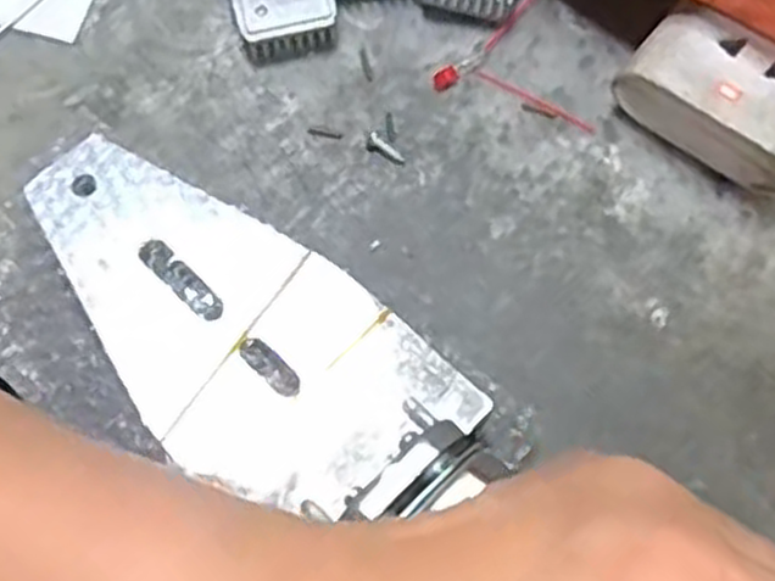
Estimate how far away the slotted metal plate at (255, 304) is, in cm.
27.0
